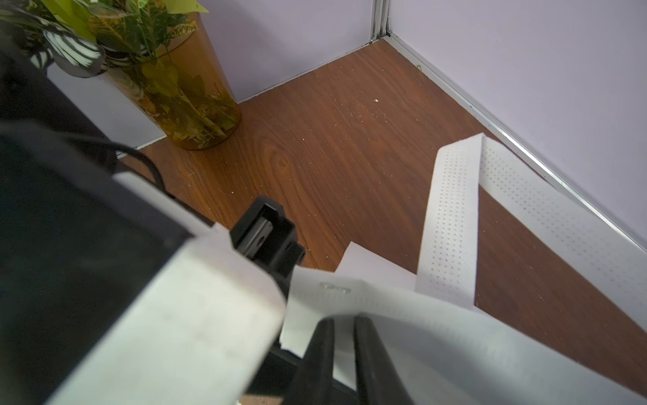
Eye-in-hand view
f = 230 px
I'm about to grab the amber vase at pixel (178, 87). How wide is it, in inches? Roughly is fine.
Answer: 6 inches
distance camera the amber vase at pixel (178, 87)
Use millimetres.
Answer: 360 millimetres
